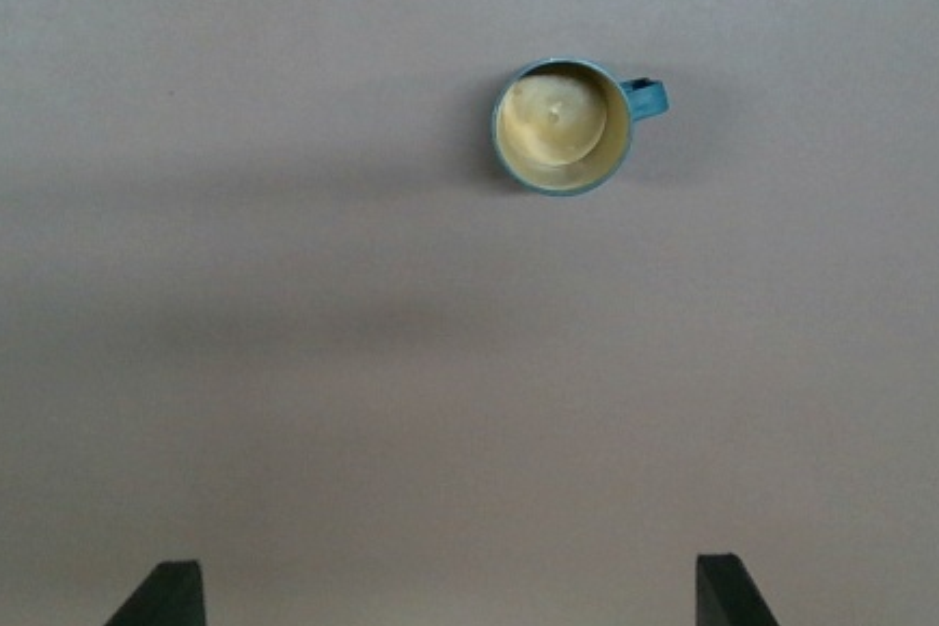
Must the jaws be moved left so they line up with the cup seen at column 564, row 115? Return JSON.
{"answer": false}

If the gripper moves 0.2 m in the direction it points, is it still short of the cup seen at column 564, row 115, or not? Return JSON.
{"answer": true}

